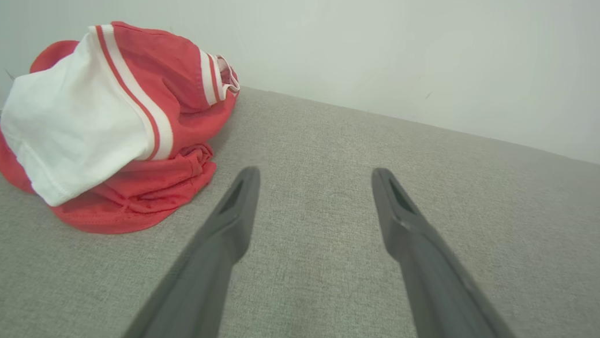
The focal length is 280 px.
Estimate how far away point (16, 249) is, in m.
0.189
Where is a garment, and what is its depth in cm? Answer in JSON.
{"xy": [122, 102], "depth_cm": 20.2}
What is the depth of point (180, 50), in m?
0.225
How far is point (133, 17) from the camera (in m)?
0.605
